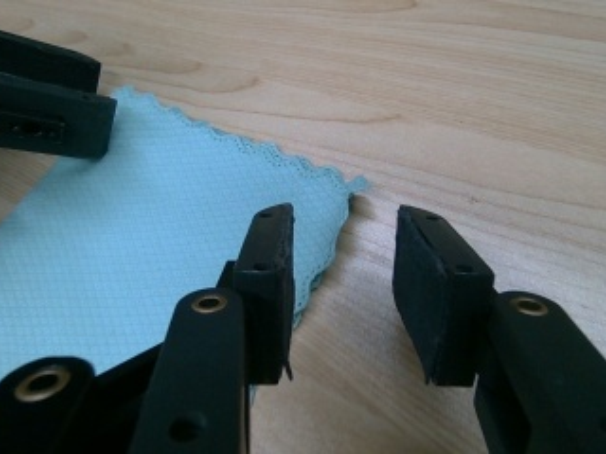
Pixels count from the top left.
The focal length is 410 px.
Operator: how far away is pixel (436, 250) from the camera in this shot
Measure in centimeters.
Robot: 7.6 cm
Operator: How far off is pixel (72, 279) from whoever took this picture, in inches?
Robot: 5.9 in
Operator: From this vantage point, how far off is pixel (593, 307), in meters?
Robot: 0.107 m
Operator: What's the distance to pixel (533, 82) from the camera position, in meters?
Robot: 0.145 m
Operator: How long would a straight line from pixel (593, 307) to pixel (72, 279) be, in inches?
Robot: 6.5 in
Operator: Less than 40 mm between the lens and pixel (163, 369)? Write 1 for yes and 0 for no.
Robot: 0
